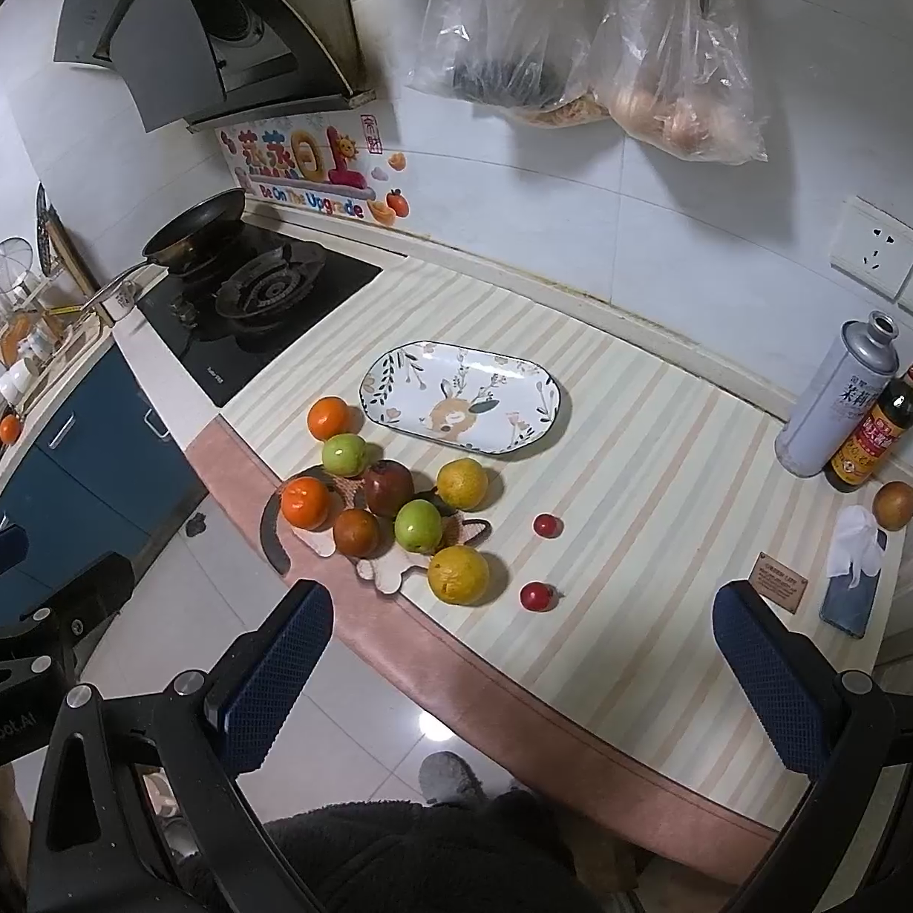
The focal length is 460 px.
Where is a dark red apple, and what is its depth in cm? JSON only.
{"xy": [389, 488], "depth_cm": 49.8}
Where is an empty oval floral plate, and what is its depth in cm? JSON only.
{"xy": [463, 396], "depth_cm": 62.6}
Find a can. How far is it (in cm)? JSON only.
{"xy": [842, 401], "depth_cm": 41.9}
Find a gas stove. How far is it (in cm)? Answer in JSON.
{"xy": [259, 298], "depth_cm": 78.1}
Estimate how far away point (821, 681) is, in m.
0.069
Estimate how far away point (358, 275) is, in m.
0.816
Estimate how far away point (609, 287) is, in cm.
64.0
